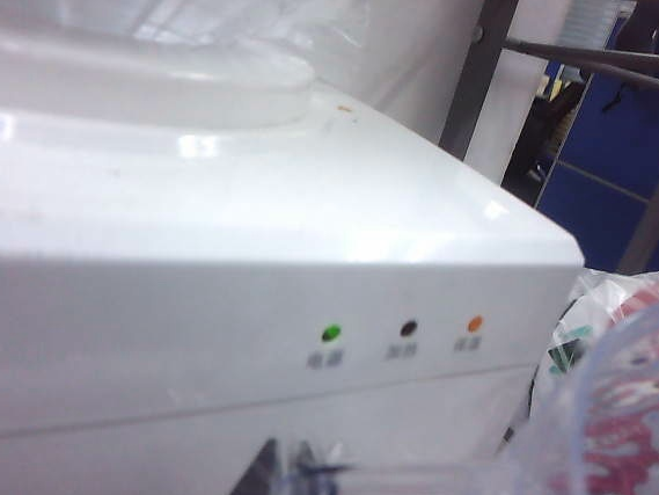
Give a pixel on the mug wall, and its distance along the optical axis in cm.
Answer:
(624,427), 14.7 cm

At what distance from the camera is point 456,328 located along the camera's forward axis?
0.496 feet

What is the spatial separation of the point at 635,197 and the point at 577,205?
0.167 metres

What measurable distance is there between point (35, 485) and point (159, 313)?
0.157ft

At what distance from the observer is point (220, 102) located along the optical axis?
162 mm

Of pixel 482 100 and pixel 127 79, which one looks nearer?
pixel 127 79

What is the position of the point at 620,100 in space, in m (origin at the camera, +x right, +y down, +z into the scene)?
(0.811, -0.411, 1.463)

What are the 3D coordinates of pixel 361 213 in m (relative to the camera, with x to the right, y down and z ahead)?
(0.009, -0.009, 0.144)

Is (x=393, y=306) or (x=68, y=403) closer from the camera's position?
(x=68, y=403)

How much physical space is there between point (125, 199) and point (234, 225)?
0.078 feet

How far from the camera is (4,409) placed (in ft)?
0.346

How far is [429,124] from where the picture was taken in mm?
472

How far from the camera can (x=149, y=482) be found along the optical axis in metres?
0.128

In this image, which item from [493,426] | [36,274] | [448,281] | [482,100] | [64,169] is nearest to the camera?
[36,274]

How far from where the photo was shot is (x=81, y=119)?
5.56 inches

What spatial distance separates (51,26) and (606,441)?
0.196 m

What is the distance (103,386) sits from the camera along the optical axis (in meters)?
0.112

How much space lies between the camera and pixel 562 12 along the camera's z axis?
0.466 metres
